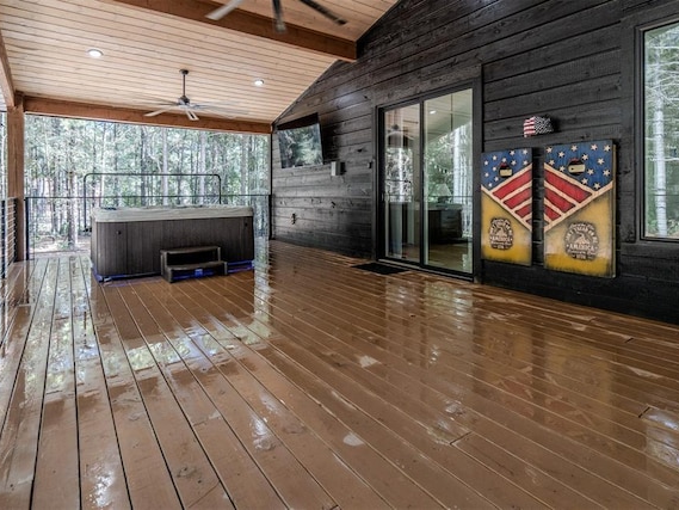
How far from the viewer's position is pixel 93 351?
2.55 metres

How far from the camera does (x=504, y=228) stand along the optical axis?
13.4 feet

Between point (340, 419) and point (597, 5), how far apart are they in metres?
3.57

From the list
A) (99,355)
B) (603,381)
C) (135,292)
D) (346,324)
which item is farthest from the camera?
(135,292)

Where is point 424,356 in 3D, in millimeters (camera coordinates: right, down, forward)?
(473, 564, 2427)

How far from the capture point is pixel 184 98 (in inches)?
230

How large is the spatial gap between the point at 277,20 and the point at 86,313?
277 cm

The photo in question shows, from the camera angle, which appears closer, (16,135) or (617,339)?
(617,339)

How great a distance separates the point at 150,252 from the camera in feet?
16.3

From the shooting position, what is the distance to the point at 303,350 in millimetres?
2540

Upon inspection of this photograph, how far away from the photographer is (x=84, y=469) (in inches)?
56.1

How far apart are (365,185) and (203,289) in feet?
9.16

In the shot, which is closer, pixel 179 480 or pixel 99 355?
pixel 179 480

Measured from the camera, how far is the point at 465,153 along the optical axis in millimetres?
4518

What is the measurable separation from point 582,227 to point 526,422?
2.28m

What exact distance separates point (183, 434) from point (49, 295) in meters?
3.13

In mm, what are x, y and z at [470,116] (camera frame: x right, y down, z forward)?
(1342, -1413, 4439)

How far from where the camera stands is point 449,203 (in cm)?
479

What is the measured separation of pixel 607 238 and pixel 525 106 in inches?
54.1

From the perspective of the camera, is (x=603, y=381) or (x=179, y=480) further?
(x=603, y=381)

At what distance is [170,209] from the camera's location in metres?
5.07

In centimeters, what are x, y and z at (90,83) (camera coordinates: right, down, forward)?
(-352, -243, 630)

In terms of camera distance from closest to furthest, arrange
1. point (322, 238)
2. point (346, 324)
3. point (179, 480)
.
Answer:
1. point (179, 480)
2. point (346, 324)
3. point (322, 238)
